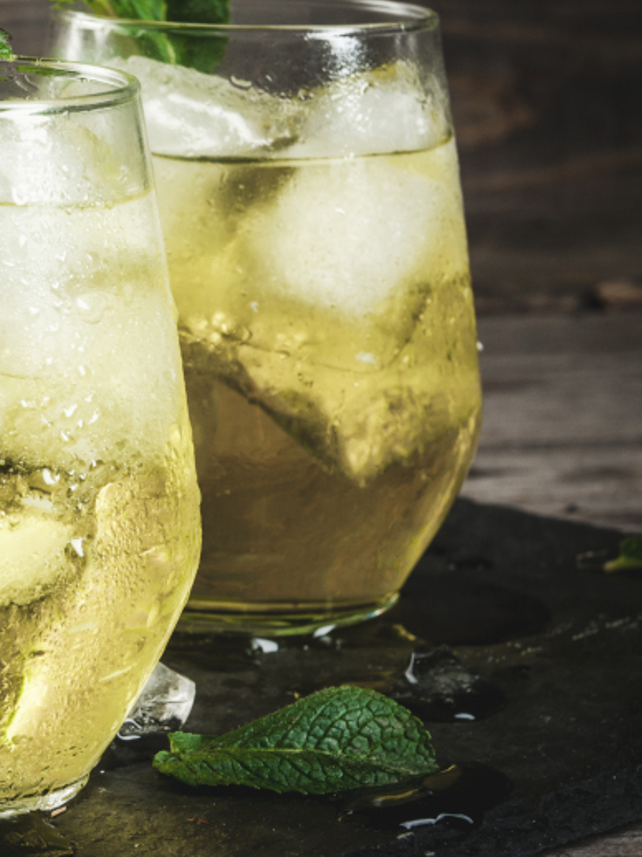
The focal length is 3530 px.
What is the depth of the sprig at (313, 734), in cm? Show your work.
Edge pixels: (153, 762), (426, 728)
Physical span: about 4.3 cm
Apparent span = sqrt((426 - 153)^2 + (762 - 728)^2) = 275 px
Distance from the camera = focal length * physical span / apparent span = 3530 * 4.3 / 275 = 55.2 cm
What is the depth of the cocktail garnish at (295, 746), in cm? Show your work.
Edge pixels: (153, 766), (425, 728)
Physical span: about 4.3 cm
Apparent span = sqrt((425 - 153)^2 + (766 - 728)^2) = 275 px
Distance from the camera = focal length * physical span / apparent span = 3530 * 4.3 / 275 = 55.2 cm
